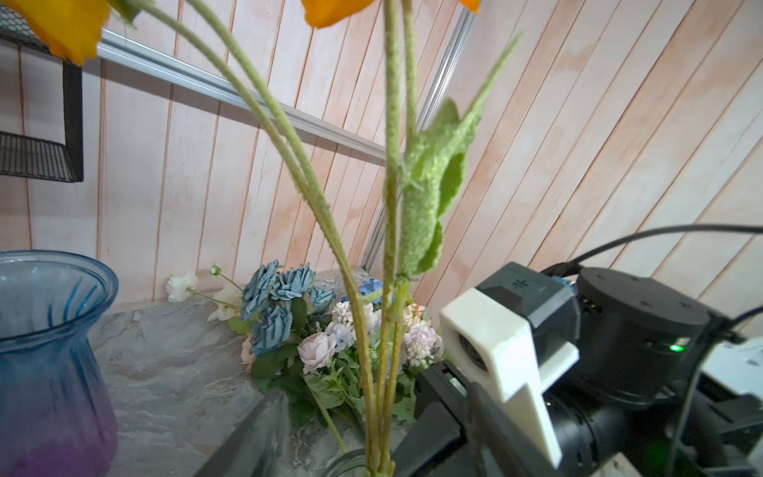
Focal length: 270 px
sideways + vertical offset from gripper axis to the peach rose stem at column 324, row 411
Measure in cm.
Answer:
left 7.0 and down 29.2
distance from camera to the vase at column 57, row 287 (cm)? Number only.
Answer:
21.9
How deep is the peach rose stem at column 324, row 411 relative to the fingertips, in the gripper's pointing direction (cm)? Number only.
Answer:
18.9
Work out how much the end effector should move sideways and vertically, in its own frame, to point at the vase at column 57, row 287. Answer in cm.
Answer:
left 25.8 and down 3.8
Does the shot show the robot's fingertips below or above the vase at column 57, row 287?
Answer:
below
